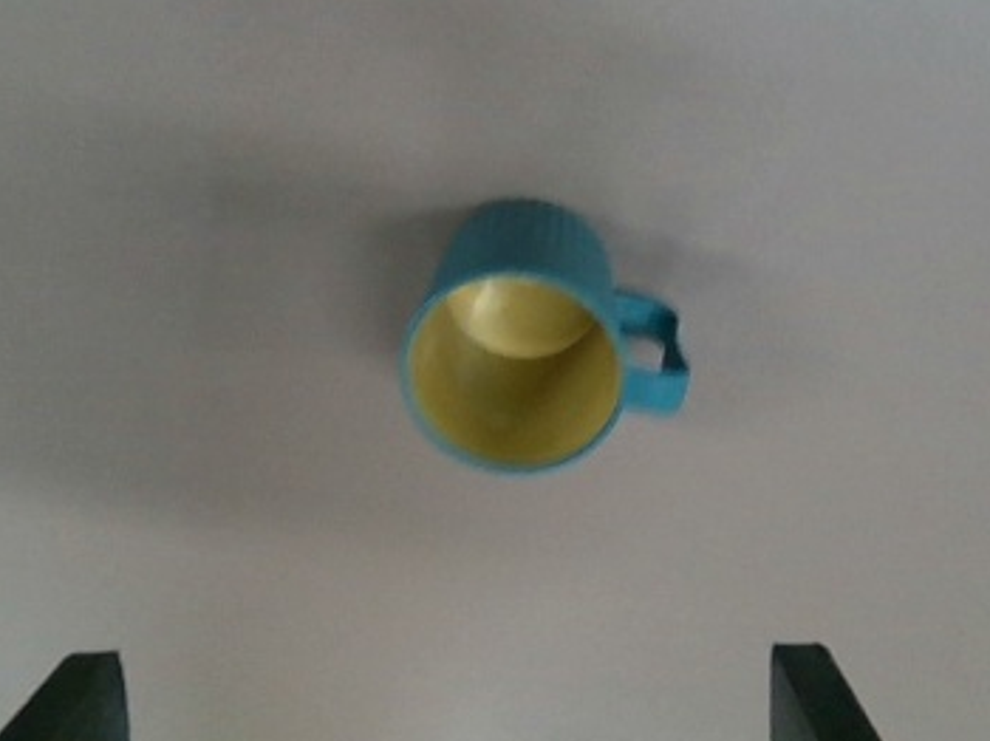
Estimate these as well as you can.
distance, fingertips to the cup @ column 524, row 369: 31.9 centimeters
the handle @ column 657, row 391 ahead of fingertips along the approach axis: 25.8 centimeters
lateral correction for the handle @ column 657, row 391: right
